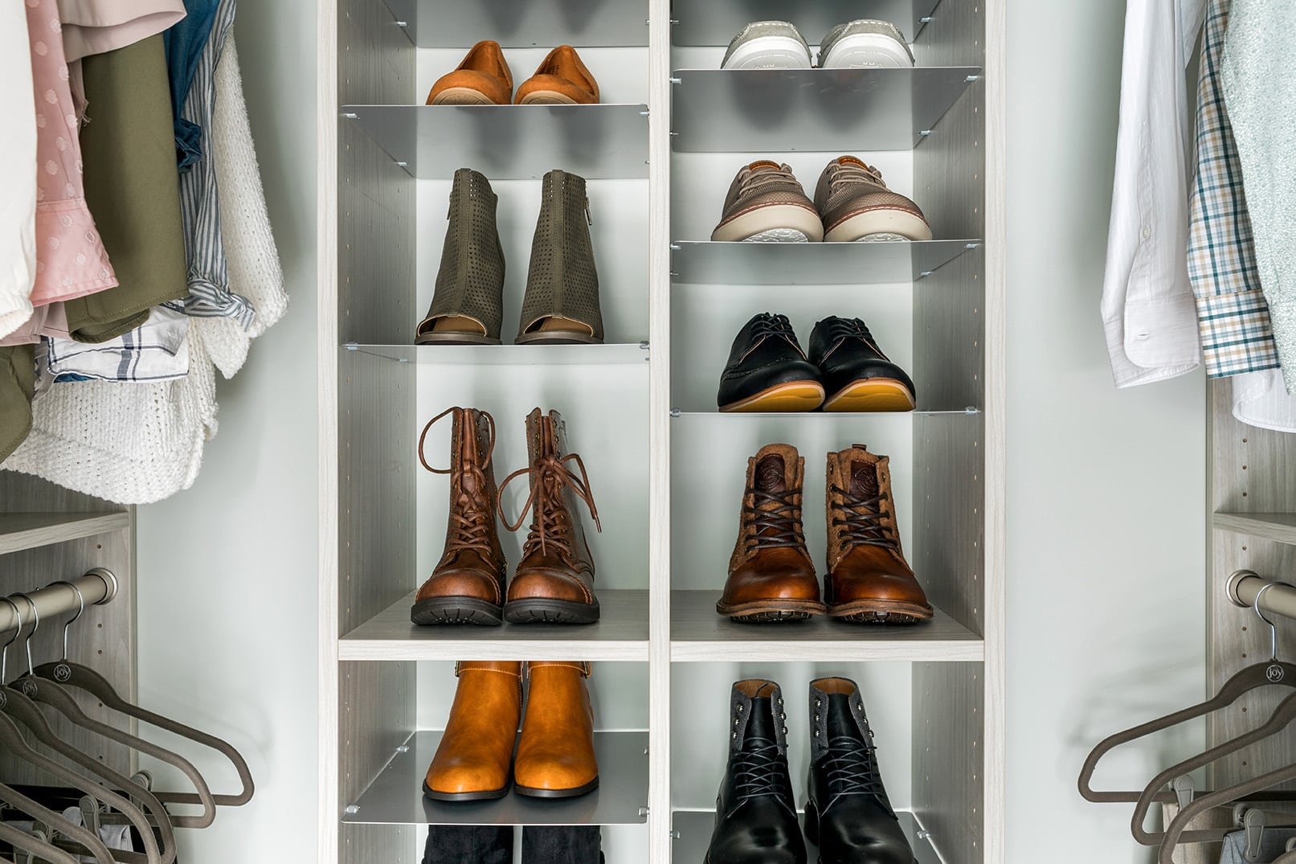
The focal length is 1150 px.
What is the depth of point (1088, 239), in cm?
155.4
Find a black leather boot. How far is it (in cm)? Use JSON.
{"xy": [848, 784], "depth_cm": 133.0}
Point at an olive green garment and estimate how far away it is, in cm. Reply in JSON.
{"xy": [130, 190], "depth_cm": 109.0}
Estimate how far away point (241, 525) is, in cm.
157.8
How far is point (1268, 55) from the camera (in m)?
1.100
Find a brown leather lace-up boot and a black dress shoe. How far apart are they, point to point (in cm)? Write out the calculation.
Brown leather lace-up boot: at (467, 532), depth: about 134.6 cm
Black dress shoe: at (856, 369), depth: about 124.5 cm
Gap across the image: about 47.6 cm
Depth gap = 134.6 - 124.5 = 10.1 cm
Total distance = sqrt(gap across the image^2 + depth gap^2) = sqrt(47.6^2 + 10.1^2) = 48.7 cm
